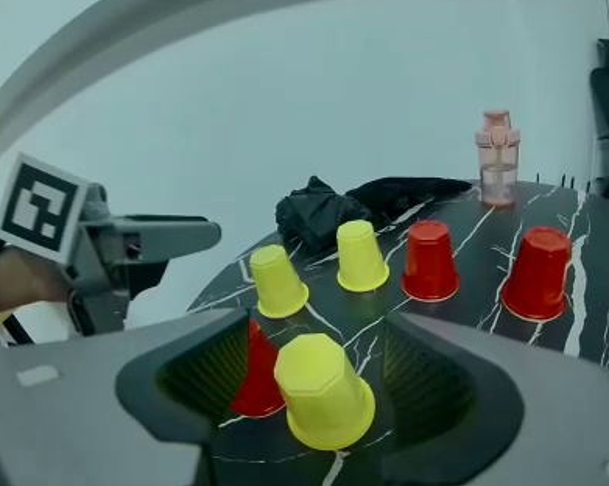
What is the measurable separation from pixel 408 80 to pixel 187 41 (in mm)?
704

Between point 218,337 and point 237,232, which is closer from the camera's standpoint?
point 218,337

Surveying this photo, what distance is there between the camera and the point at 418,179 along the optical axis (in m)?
0.485

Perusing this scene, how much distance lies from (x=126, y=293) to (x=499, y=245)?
17.95 inches

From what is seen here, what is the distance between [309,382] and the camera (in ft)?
0.450

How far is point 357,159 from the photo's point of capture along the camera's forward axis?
689 mm

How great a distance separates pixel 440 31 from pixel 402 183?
575 mm

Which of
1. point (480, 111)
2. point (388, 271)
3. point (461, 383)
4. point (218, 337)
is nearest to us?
point (461, 383)

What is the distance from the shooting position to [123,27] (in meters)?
0.454

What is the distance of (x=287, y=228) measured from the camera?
477 millimetres

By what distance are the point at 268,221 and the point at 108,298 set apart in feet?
2.026

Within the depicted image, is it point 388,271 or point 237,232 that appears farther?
point 237,232

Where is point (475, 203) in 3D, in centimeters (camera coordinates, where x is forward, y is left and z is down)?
(40.9, -35.1, -6.9)

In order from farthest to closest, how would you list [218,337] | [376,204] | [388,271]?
[376,204] > [388,271] > [218,337]

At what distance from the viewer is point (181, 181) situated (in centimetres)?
70.8

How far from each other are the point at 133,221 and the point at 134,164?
2.300 ft

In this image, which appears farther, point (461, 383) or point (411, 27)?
point (411, 27)

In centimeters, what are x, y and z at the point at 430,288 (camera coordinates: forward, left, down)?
(25.2, -14.3, 5.7)

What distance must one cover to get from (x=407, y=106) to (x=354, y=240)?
0.588 metres

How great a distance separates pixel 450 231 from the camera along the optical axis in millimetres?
358

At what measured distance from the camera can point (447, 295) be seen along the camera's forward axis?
25.1cm

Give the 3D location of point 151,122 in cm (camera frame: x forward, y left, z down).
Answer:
(61.4, 50.1, -36.8)

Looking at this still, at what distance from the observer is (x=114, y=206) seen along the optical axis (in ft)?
2.435
